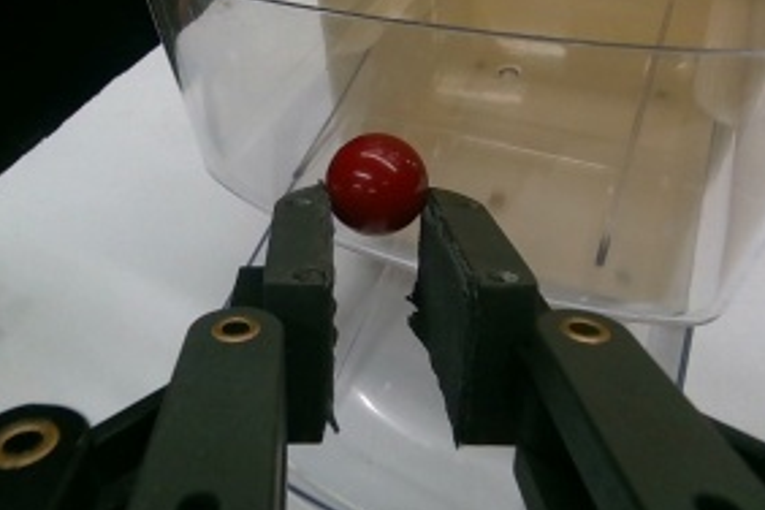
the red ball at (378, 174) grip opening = 1.8cm
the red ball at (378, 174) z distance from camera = 10.2cm
